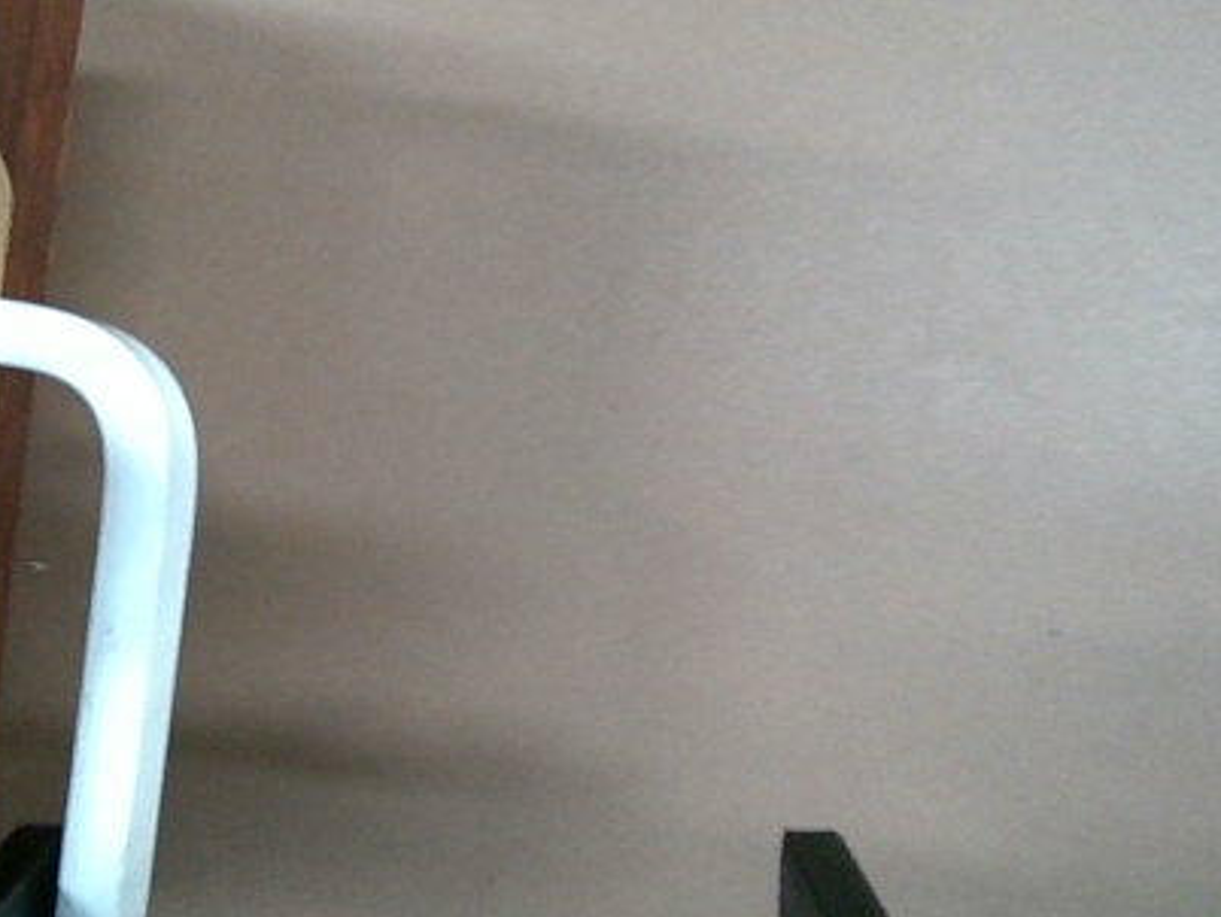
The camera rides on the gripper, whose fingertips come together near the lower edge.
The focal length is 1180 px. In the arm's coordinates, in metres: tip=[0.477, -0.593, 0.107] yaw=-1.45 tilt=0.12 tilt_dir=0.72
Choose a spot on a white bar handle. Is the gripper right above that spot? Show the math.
White bar handle: at (129, 390)
Going straight down, the gripper lands at: (497, 716)
Error right in the image ≈ -0.028 m
Error up in the image ≈ 0.069 m
Image right, in the arm's axes = (cos(yaw), sin(yaw)) = (cos(-1.45), sin(-1.45)) = (0.121, -0.993)
Image up, in the arm's axes = (-sin(yaw), cos(yaw)) = (0.993, 0.121)
Move = error right · image right + error up · image up = -0.028 · (0.121, -0.993) + 0.069 · (0.993, 0.121) = (0.065, 0.036) m
Target = tip + move = (0.477, -0.593) + (0.065, 0.036) = (0.542, -0.557) m
Distance to move = √(0.065² + 0.036²) = 0.074 m
Lined up (within 0.02 m)? 0.074 ≥ 0.02, so no
